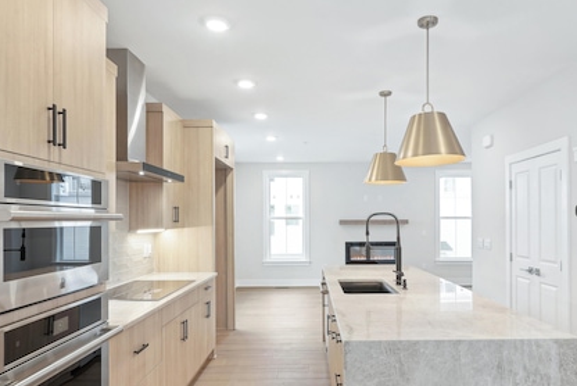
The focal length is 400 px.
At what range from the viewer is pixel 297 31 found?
2.65m

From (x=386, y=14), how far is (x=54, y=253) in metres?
2.14

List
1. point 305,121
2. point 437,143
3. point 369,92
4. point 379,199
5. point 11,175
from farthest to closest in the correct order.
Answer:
point 379,199 > point 305,121 > point 369,92 > point 437,143 > point 11,175

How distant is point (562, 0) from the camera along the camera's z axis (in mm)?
2197

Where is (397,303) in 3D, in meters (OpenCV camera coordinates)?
(0.62, 0.63, 2.16)

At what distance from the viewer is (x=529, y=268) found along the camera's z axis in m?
3.61

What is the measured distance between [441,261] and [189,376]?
628 cm

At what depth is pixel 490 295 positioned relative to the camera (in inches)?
172

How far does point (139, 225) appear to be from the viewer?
3.41 m

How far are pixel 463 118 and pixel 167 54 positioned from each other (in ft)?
11.6

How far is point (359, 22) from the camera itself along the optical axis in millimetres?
2517

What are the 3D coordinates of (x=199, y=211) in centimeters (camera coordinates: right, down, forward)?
(-87, 20, 401)

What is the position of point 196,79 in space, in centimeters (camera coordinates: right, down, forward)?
(-79, -97, 358)

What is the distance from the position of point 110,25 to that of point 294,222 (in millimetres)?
6065

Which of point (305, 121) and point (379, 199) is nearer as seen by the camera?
point (305, 121)

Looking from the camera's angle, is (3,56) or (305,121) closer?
(3,56)

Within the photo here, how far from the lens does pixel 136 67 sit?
10.0 ft

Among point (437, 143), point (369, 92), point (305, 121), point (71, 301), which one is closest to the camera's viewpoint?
point (71, 301)

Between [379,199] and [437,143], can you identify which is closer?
[437,143]

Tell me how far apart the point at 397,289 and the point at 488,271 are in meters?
2.46

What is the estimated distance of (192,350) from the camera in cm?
320

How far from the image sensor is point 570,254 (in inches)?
120

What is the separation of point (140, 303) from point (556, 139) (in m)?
3.51
